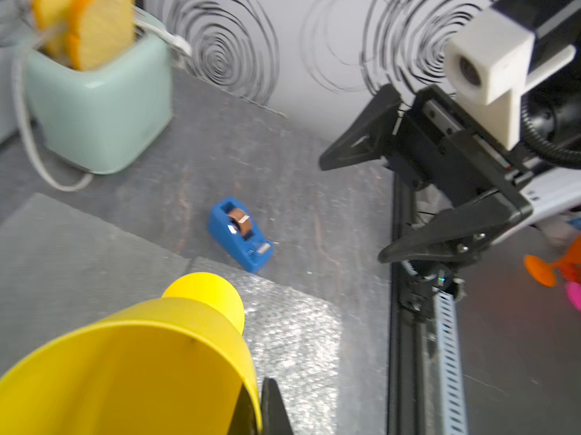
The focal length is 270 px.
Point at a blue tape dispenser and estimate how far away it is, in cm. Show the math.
Position in the image: (233, 229)
Edges: (213, 207), (267, 260)
Span in pixels = sqrt((267 - 213)^2 + (260 - 207)^2) = 76 px
Actual span: about 11.8 cm
Distance from the camera = focal length * actual span / span in pixels = 270 * 11.8 / 76 = 41.9 cm
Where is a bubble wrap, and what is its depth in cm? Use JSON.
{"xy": [291, 335], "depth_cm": 41.1}
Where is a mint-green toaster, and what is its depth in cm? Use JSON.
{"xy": [102, 112], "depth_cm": 36.7}
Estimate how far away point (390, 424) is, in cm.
38.1
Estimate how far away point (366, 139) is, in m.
0.250
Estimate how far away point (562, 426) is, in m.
0.440
